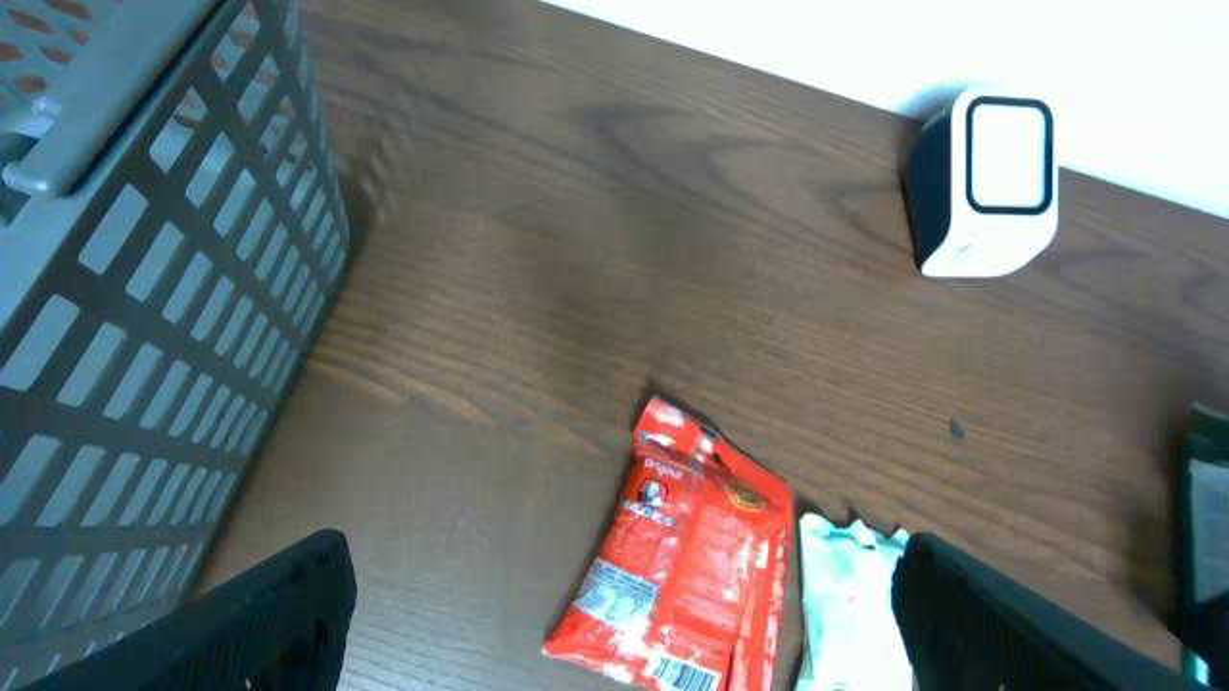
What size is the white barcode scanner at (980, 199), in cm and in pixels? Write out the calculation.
Actual size: about 14.1 cm
Opposite edges: (980, 89), (980, 277)
Apparent size = 277 - 89 = 188 px
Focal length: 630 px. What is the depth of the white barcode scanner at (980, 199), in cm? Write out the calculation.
Depth = focal length * actual size / apparent size = 630 * 14.1 / 188 = 47.2 cm
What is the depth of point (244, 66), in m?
0.210
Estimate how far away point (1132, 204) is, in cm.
55.8
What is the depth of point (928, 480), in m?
0.448
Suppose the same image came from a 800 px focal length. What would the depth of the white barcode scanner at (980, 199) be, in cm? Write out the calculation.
Depth = focal length * actual size / apparent size = 800 * 14.1 / 188 = 60.0 cm
